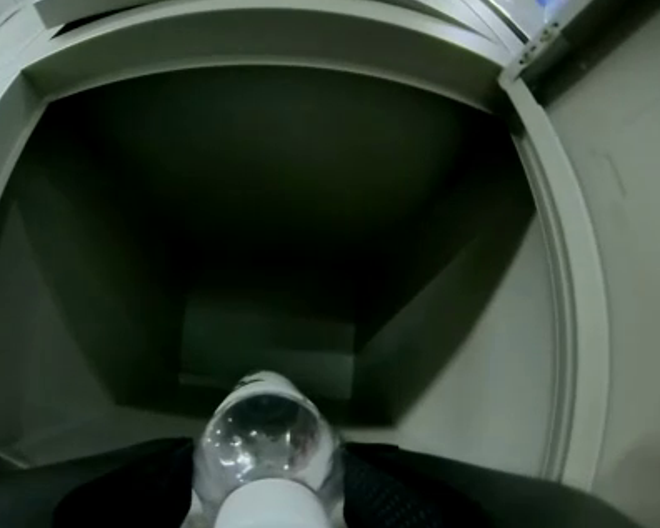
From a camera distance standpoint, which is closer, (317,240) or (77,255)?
(77,255)

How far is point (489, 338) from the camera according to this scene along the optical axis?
6.45 inches

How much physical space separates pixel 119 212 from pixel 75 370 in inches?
6.24

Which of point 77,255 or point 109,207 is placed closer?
point 77,255

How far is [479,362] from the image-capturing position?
0.17m

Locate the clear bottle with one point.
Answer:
(262, 472)

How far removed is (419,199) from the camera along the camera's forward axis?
25.4 cm

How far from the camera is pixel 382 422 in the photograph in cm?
27.9

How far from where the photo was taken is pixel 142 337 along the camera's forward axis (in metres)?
0.25

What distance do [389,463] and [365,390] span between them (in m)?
0.32

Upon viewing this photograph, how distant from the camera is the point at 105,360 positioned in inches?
6.71

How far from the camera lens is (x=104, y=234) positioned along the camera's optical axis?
175mm

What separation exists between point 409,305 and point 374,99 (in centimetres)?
20.6

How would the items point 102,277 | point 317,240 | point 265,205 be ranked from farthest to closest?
point 317,240 > point 265,205 > point 102,277

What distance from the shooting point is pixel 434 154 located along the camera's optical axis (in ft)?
0.64

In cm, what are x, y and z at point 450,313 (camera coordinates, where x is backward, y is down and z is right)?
(-21.1, 3.9, 10.4)

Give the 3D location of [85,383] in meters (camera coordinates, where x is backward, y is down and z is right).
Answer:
(-0.137, 0.098, -0.211)

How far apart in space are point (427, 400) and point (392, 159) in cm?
21.0
